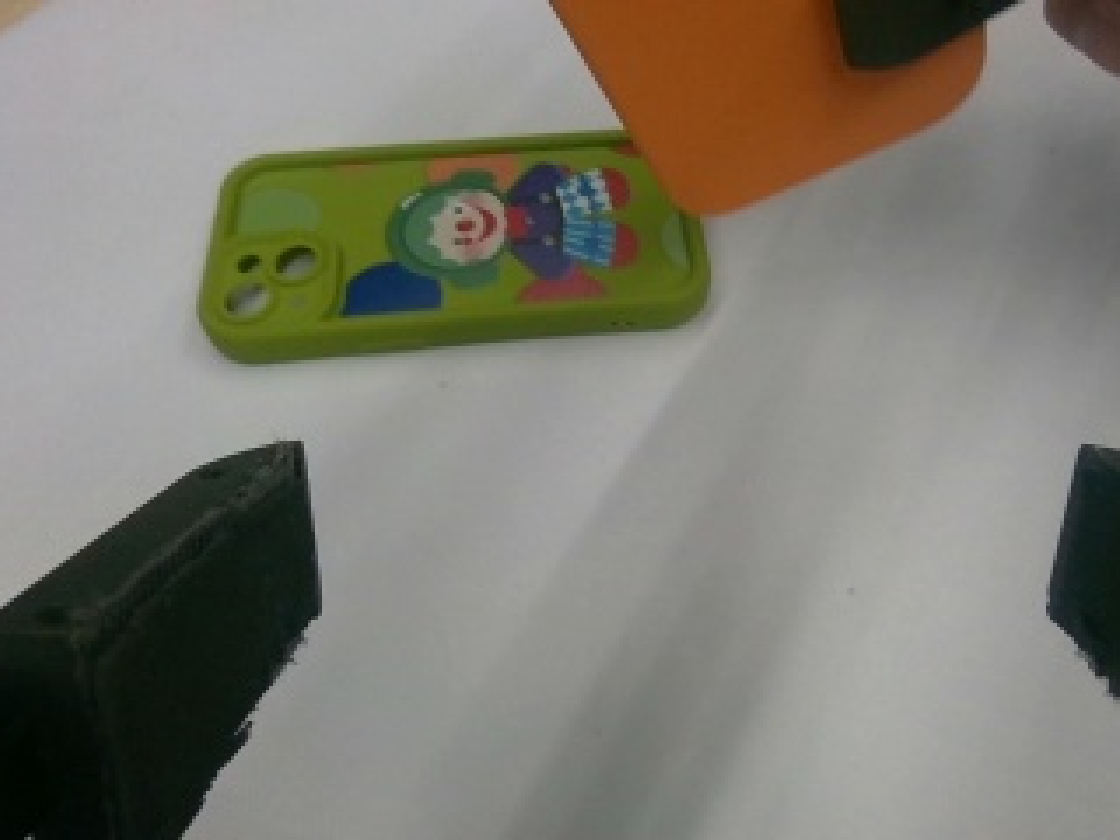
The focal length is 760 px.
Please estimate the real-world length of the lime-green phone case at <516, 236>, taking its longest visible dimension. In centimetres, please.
15.0
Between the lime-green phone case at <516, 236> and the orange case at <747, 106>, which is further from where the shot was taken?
lime-green phone case
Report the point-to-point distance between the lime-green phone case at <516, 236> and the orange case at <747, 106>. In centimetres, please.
9.6
